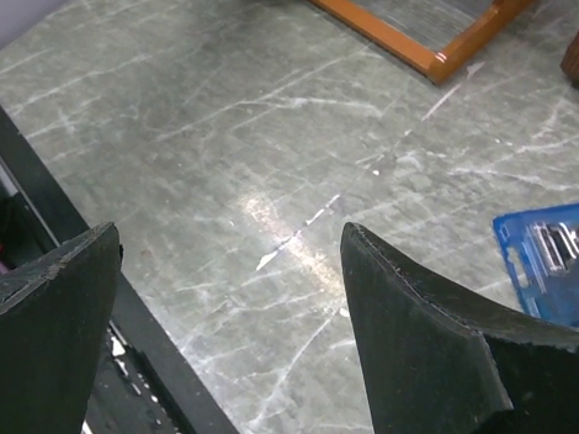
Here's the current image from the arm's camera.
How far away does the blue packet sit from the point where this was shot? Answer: ~15.7 inches
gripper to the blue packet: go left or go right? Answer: Right
